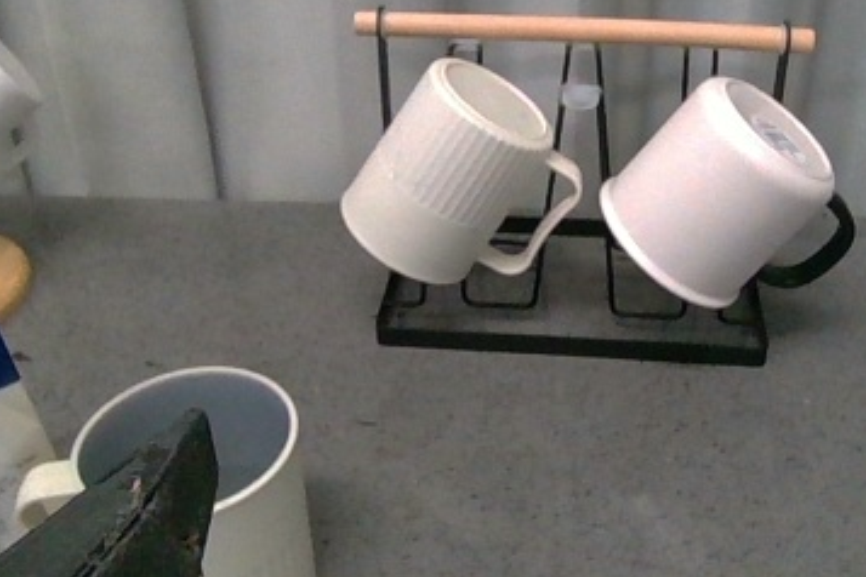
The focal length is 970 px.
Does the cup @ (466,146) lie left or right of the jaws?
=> Going by the photo, left.
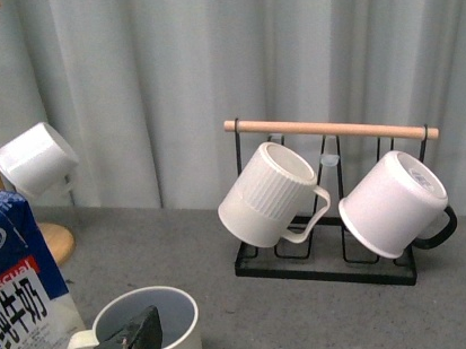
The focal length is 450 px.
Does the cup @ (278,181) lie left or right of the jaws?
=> Going by the photo, left.
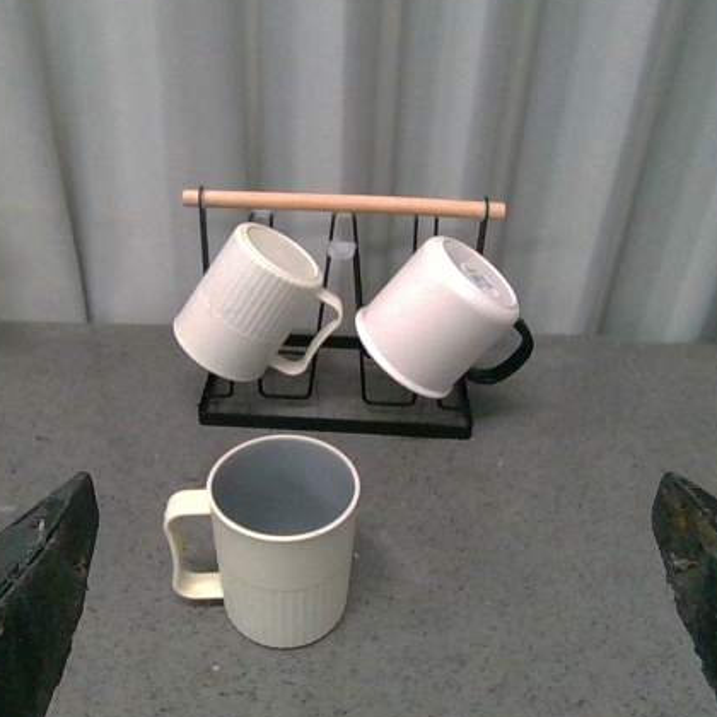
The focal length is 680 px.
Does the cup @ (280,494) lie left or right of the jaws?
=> Going by the photo, left.
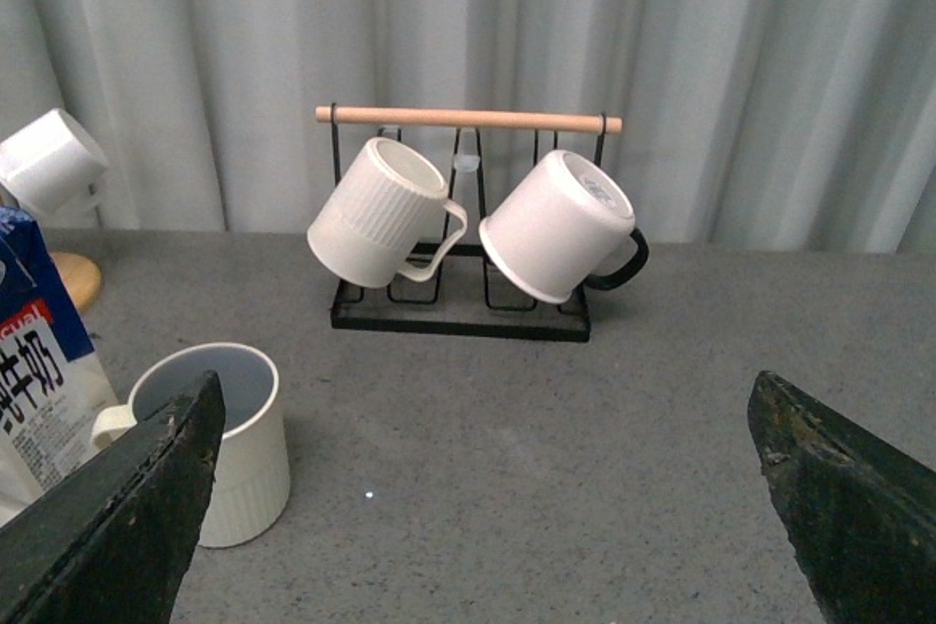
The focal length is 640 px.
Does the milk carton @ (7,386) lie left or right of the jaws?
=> Going by the photo, left.
